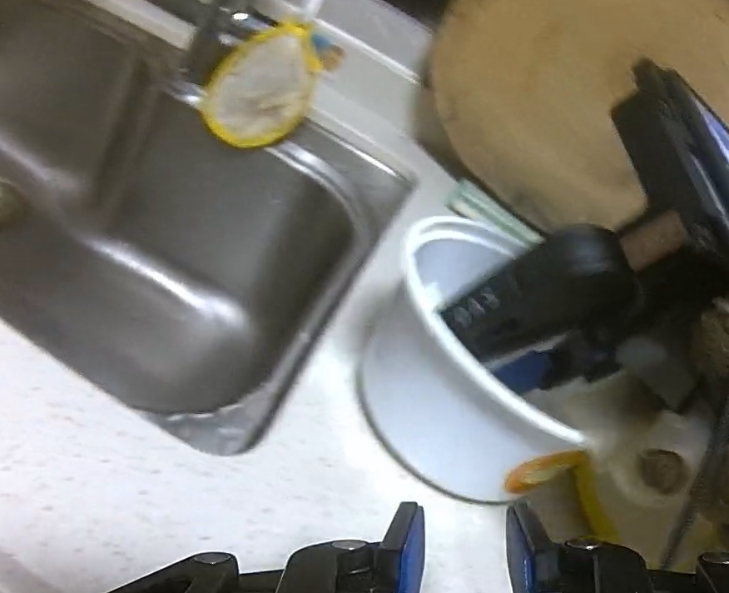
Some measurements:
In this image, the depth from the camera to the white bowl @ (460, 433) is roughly 25.6cm.
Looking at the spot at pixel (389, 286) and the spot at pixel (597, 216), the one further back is the spot at pixel (597, 216).
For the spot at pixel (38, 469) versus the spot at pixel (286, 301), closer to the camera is the spot at pixel (38, 469).
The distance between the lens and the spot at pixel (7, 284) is 53.5cm.
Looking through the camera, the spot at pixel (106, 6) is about 59.2cm away.
